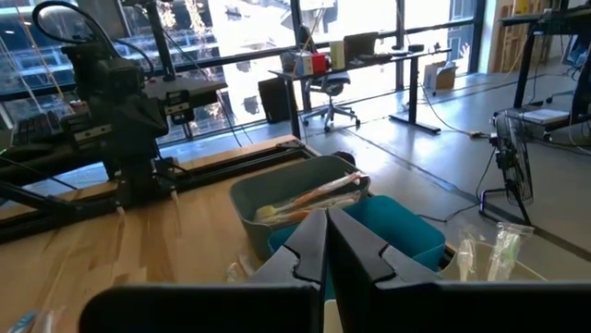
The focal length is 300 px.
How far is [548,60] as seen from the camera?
3.899 meters

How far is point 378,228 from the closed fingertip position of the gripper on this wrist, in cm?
35.6

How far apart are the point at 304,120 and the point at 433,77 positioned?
1973 mm

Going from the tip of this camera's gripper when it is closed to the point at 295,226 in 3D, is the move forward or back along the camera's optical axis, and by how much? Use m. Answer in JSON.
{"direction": "forward", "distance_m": 0.283}

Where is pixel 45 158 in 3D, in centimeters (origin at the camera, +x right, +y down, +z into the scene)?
(-66.7, -1.9, 77.1)

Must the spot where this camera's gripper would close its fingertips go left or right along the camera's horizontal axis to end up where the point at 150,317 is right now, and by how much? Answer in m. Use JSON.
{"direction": "left", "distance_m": 0.028}

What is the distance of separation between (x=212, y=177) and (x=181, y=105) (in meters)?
0.221

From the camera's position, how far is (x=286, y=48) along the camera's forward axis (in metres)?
3.578

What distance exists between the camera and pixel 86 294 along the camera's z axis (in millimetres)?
411

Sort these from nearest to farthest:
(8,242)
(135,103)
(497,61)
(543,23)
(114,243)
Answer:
(135,103), (114,243), (8,242), (543,23), (497,61)

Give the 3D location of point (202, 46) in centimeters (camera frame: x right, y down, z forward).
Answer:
(-109.1, -131.4, 328.7)

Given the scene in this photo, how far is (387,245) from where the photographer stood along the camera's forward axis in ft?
0.244

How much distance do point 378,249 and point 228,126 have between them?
379.0 centimetres

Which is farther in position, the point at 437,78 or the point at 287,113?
the point at 437,78

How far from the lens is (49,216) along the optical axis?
58.6 cm

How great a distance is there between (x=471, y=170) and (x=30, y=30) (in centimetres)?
396.3

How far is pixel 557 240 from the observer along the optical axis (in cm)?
150.6

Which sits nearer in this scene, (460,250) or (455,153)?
(460,250)

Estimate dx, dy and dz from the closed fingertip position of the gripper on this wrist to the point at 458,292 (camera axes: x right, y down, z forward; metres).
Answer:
(0.008, -0.004, -0.075)

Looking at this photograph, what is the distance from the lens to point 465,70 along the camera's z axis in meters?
4.712

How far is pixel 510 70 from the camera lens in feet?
15.303

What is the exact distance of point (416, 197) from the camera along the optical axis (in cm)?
200.3

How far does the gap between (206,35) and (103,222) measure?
10.373 ft

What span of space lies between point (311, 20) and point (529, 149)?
2.604 m

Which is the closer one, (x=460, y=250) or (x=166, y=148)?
(x=460, y=250)

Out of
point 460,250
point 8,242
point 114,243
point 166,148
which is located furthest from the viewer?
point 166,148

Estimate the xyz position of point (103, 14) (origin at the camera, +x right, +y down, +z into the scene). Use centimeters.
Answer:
(-59.7, -45.7, 89.3)
